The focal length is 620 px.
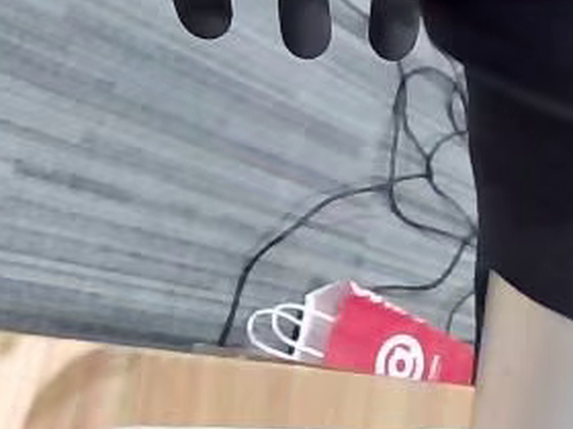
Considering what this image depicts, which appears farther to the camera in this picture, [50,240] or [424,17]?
[50,240]

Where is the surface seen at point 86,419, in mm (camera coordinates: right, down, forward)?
(-63, 66, 231)

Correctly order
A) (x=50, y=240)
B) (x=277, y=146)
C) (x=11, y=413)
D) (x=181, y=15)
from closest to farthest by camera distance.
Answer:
(x=181, y=15) < (x=11, y=413) < (x=50, y=240) < (x=277, y=146)

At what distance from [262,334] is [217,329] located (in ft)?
0.18

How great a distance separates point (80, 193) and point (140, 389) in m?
0.52

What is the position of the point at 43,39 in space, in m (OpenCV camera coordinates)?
(-0.252, -0.188, 0.703)

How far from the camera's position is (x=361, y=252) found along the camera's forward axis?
37.28 inches

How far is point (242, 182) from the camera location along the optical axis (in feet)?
2.74

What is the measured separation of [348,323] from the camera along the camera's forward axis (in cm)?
80.1

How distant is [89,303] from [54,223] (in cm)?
9.2

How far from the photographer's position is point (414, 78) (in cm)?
103.1

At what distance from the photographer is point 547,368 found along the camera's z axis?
62 millimetres

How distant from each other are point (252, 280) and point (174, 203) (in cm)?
14.6

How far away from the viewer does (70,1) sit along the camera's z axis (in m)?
0.72

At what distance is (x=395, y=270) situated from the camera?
39.00 inches

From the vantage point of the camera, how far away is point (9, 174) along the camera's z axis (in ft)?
2.24

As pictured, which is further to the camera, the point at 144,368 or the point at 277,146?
the point at 277,146

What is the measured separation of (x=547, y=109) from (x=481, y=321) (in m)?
0.03

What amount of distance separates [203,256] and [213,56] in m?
0.26

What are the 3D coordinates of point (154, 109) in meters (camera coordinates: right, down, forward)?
(-0.154, -0.127, 0.772)

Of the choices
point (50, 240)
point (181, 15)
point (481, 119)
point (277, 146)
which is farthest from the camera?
point (277, 146)

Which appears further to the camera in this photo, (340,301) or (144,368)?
(340,301)

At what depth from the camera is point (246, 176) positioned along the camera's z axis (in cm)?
84.0
